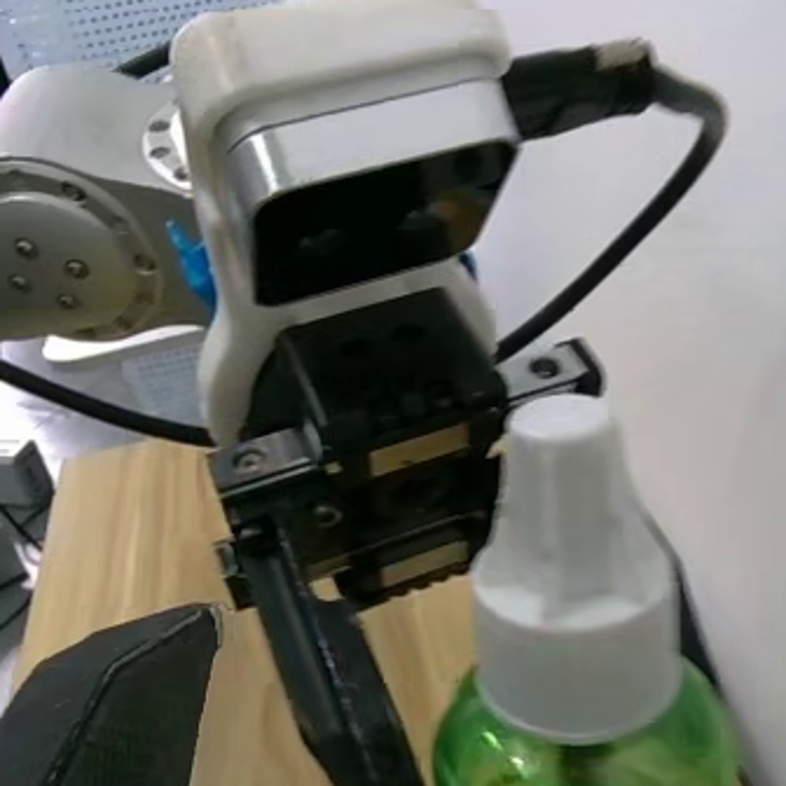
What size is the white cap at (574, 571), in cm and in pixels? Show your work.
Actual size: about 4.4 cm
Opposite edges: (565, 395), (583, 741)
Size in pixels = sqrt((583 - 565)^2 + (741 - 395)^2) = 346 px
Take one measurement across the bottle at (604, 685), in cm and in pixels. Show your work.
Actual size: about 3.5 cm
Opposite edges: (474, 671), (716, 698)
Size in pixels = sqrt((716 - 474)^2 + (698 - 671)^2) = 244 px
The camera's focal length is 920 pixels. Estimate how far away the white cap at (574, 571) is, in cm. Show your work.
Depth = focal length * actual size / size in pixels = 920 * 4.4 / 346 = 11.7 cm
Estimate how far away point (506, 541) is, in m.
0.114
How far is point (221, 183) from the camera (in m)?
0.129
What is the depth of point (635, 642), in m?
0.111
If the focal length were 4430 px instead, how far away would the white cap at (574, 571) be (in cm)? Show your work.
Depth = focal length * actual size / size in pixels = 4430 * 4.4 / 346 = 56.3 cm
